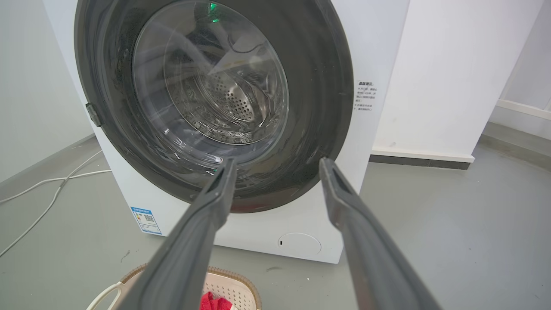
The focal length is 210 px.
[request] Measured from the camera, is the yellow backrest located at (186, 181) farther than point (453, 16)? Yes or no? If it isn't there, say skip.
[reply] skip
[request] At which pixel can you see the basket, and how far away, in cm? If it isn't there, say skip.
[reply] (232, 286), 44.6 centimetres
